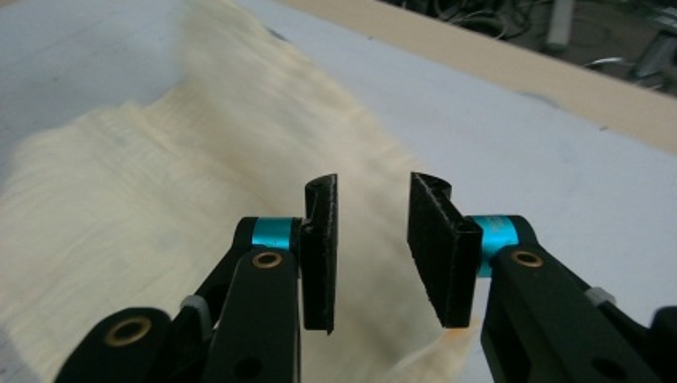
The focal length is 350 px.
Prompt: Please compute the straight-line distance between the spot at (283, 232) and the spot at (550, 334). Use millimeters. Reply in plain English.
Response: In the real scene, the spot at (283, 232) and the spot at (550, 334) are separated by 53 millimeters, point to point.

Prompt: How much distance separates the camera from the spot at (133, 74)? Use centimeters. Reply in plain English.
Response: The spot at (133, 74) sits 30.6 centimeters from the camera.

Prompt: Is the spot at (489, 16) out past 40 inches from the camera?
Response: Yes.

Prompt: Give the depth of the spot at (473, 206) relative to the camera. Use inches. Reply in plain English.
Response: The spot at (473, 206) appears at a camera distance of 8.2 inches.

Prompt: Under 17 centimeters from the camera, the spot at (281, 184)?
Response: No.

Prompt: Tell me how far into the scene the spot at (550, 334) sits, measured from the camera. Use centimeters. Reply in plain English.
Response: The camera is separated from the spot at (550, 334) by 4.8 centimeters.

